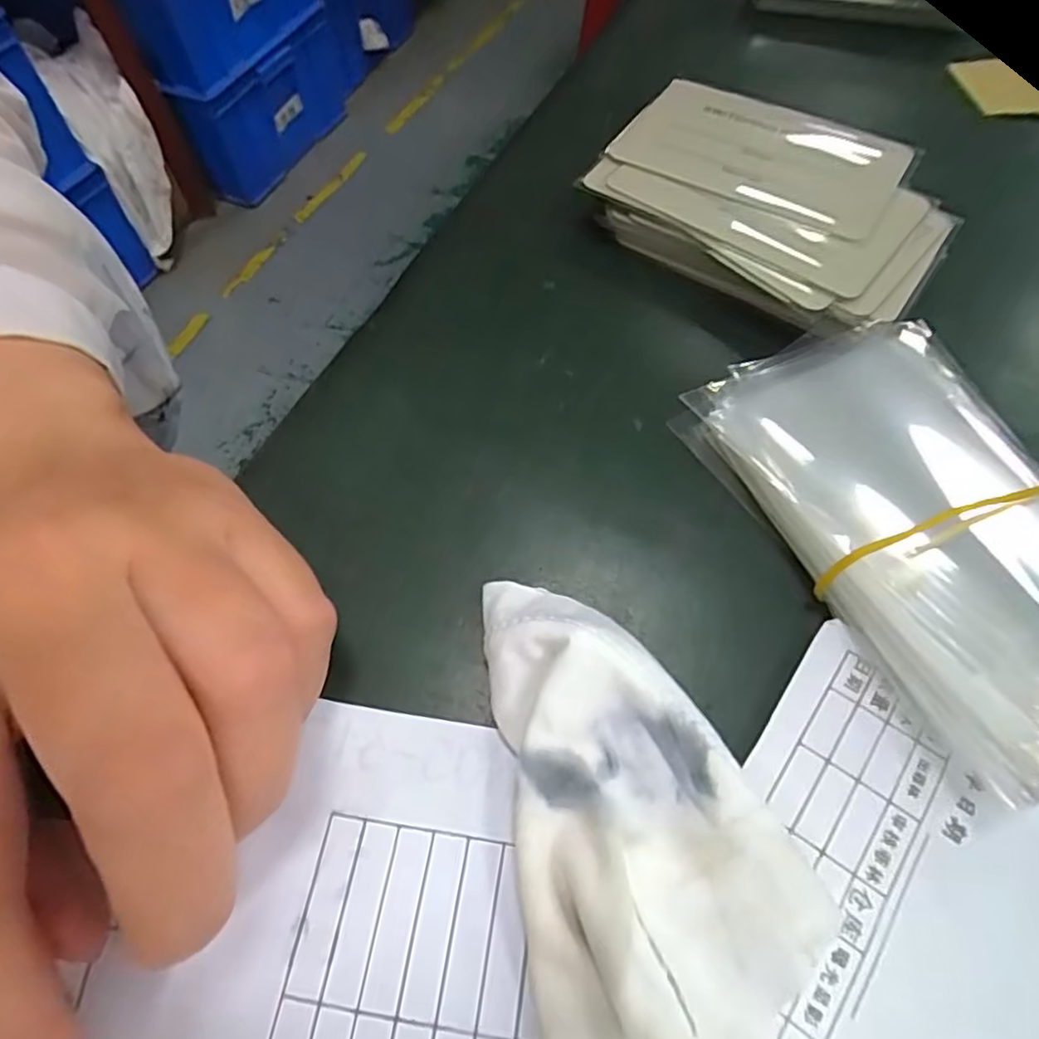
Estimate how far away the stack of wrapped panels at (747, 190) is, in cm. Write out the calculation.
Edge pixels: (613, 139), (936, 268)
Actual span ≈ 10.9 cm
Span in the image = sqrt((936 - 613)^2 + (268 - 139)^2) = 348 px
Focal length ≈ 650 px
Depth = focal length * actual span / span in the image = 650 * 10.9 / 348 = 20.4 cm
